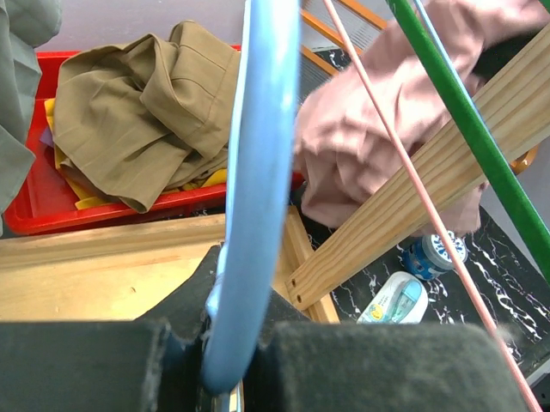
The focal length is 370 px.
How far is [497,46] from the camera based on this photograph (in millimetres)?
355

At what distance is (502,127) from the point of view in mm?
246

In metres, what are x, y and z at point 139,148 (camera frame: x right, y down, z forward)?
(-0.161, -0.068, 0.427)

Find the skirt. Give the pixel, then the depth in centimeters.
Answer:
(359, 138), 39.7 centimeters

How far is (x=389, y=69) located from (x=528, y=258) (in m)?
0.542

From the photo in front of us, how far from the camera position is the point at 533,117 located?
0.231 metres

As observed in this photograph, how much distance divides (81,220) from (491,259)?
2.239 feet

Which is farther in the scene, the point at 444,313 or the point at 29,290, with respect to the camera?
the point at 444,313

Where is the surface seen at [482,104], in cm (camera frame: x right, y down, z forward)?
(13.4, -6.6, 25.5)

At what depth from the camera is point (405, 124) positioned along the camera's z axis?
367 mm

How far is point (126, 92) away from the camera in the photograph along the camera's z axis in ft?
1.474

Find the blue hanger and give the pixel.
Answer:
(257, 172)

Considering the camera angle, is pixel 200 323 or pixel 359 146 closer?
pixel 200 323

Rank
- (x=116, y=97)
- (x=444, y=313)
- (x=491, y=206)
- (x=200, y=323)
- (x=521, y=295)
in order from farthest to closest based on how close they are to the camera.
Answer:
(x=491, y=206), (x=521, y=295), (x=444, y=313), (x=116, y=97), (x=200, y=323)

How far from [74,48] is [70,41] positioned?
0.013 m

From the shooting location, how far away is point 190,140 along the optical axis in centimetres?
44.2

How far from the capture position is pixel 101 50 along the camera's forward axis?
45.8cm

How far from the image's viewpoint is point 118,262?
1.533 feet

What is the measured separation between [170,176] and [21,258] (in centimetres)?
20.3
